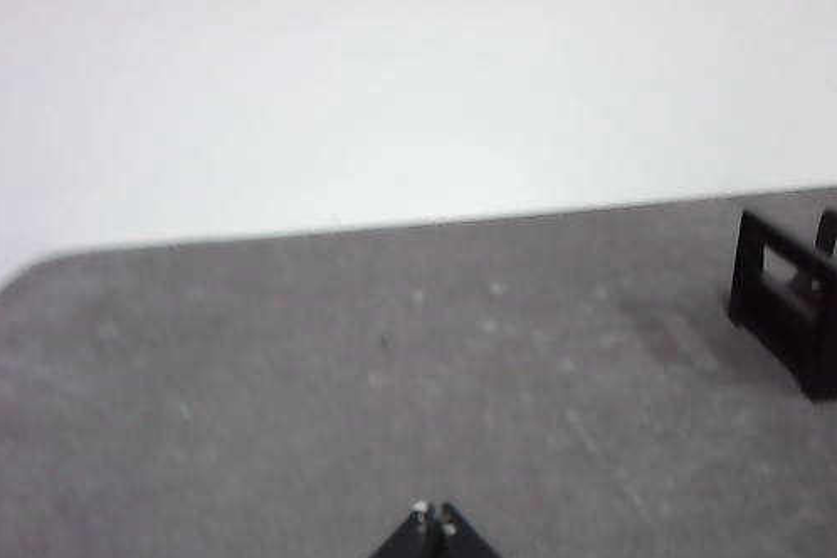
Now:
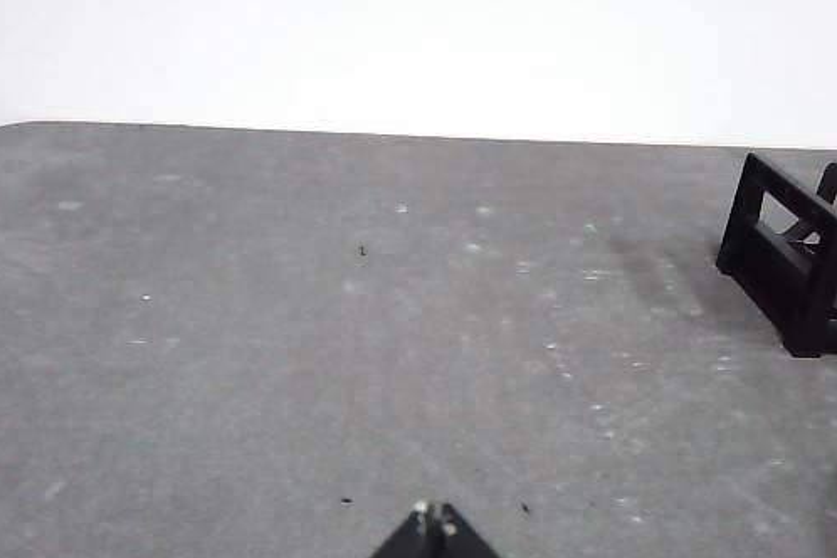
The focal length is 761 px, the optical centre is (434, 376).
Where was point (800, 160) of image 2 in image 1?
[802, 201]
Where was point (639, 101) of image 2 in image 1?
[636, 166]
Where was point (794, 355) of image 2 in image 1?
[813, 401]
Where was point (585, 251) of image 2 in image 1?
[598, 318]
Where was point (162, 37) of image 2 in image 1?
[182, 163]
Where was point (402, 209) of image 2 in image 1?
[418, 296]
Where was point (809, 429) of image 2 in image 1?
[835, 475]
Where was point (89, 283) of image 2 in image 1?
[131, 403]
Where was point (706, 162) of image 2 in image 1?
[709, 214]
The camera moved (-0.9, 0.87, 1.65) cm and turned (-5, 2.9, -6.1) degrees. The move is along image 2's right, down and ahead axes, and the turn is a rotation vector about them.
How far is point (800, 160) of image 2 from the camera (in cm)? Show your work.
In image 1: (802, 201)
Lens distortion: small
Without the rotation = (802, 201) rotated by (5, -2.9, 6.1) degrees = (783, 173)
Parallax in x = 783 - 800 = -17 px
Pixels from centre = 783 - 434 = 349 px
Depth = (focal length · move right - pixels from centre · move ahead) / parallax = (761 · (-0.9) - 349 · 1.65) / (-17) = (-684.9 - 575.85) / (-17) = -1260.75 / (-17) = 74.2 cm
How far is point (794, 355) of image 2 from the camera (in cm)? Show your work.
In image 1: (813, 401)
Lens distortion: small
Without the rotation = (813, 401) rotated by (5, -2.9, 6.1) degrees = (765, 372)
Parallax in x = 765 - 794 = -29 px
Pixels from centre = 765 - 434 = 331 px
Depth = (focal length · move right - pixels from centre · move ahead) / parallax = (761 · (-0.9) - 331 · 1.65) / (-29) = (-684.9 - 546.15) / (-29) = -1231.05 / (-29) = 42.4 cm
